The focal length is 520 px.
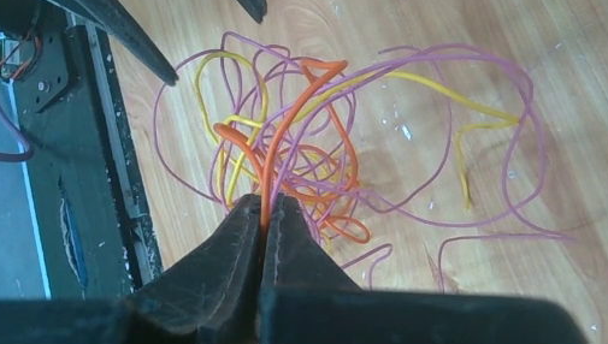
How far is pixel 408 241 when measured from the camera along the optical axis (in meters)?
0.263

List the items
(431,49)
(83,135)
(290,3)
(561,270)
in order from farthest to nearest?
(83,135) → (290,3) → (431,49) → (561,270)

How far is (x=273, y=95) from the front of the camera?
31.2cm

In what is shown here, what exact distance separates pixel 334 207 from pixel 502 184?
0.301 ft

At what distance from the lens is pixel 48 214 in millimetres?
460

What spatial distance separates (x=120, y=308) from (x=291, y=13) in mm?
283

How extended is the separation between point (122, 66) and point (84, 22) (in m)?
0.080

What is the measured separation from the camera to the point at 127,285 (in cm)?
40.0

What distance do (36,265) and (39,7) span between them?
238 millimetres

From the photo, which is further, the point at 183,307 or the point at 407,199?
the point at 407,199

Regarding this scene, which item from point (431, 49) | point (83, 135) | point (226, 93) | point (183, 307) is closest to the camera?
point (183, 307)

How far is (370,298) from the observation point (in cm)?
3.4

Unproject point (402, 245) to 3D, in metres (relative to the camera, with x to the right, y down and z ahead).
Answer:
(0.050, 0.037, 0.265)

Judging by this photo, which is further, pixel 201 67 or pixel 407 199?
pixel 201 67

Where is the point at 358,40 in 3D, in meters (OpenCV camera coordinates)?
(0.029, -0.071, 0.277)

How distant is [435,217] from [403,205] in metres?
0.017

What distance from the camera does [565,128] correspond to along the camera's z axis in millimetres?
220

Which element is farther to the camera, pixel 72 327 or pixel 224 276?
pixel 224 276

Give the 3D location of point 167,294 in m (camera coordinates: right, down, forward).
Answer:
(-0.021, 0.018, 0.078)

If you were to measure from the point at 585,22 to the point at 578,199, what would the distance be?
0.073 m

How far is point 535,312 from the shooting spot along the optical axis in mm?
35

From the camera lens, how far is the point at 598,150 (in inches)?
8.39

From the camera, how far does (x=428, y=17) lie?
253 mm
